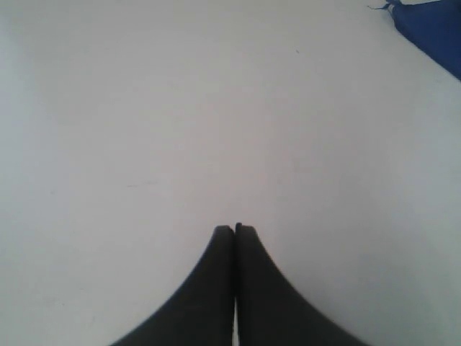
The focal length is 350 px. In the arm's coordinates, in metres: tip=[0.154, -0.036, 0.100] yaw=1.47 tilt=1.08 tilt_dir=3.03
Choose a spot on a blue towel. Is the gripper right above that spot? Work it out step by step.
Blue towel: at (431, 24)
Where the gripper would land: (226, 340)
Gap right in the picture ≈ 0.230 m
Gap up in the picture ≈ 0.327 m
Picture right, in the arm's axes = (cos(yaw), sin(yaw)) = (cos(1.47), sin(1.47)) = (0.101, 0.995)
Picture up, in the arm's axes = (-sin(yaw), cos(yaw)) = (-0.995, 0.101)
Move = gap right · picture right + gap up · picture up = 0.230 · (0.101, 0.995) + 0.327 · (-0.995, 0.101) = (-0.302, 0.262) m
Target = tip + move = (0.154, -0.036) + (-0.302, 0.262) = (-0.148, 0.226) m
Distance to move = √((-0.302)² + 0.262²) = 0.400 m
Lined up (within 0.02 m)? 0.400 ≥ 0.02, so no
